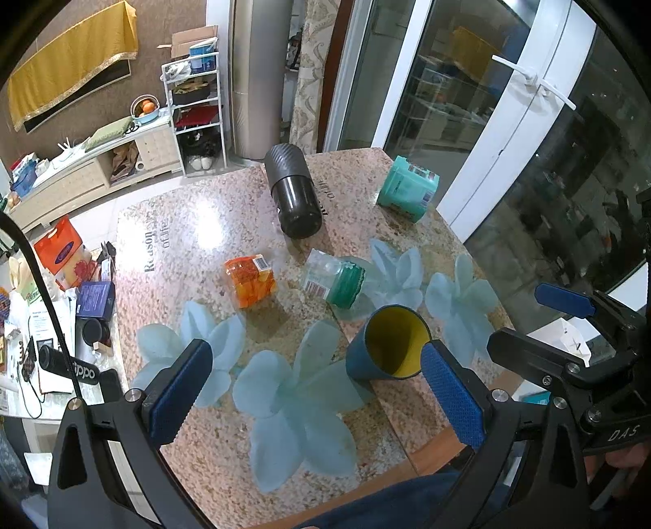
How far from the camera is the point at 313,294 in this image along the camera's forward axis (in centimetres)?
36.3

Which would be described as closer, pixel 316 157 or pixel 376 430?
pixel 376 430

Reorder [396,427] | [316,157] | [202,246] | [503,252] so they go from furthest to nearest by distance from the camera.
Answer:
[503,252] → [316,157] → [202,246] → [396,427]

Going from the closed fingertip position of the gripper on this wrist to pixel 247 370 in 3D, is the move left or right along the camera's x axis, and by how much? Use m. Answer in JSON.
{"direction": "left", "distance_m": 0.094}

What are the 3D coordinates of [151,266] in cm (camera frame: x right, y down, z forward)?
(-27.9, -0.7, 34.3)

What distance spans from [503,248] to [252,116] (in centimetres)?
188.5

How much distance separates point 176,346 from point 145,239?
211mm

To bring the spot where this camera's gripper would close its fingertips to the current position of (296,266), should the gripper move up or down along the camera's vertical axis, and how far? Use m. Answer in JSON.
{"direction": "up", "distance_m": 0.041}

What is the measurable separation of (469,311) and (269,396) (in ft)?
1.172

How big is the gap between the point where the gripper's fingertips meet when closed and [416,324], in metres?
0.155

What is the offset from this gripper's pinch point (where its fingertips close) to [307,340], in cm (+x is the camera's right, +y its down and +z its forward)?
(-1.7, 5.9, 19.8)

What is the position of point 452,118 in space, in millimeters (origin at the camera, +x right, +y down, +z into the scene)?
(1305, -1501, 1879)

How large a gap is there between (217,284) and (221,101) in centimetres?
144.2

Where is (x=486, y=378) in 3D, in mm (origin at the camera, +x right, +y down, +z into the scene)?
(281, 183, 325)

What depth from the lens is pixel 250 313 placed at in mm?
335

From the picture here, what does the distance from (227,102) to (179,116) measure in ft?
1.154

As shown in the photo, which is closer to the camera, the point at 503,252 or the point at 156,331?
the point at 156,331

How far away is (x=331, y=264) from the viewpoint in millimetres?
319

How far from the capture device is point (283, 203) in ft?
1.209

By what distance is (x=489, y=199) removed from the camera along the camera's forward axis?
2.114 ft

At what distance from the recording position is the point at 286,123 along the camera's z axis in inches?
64.00

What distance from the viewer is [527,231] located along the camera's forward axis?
1272 mm

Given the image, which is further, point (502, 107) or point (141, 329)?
point (502, 107)

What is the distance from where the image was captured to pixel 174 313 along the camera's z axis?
1.033ft

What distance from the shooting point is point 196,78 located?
3.315 feet

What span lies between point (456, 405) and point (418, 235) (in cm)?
42.2

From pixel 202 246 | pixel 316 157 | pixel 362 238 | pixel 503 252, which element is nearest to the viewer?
pixel 202 246
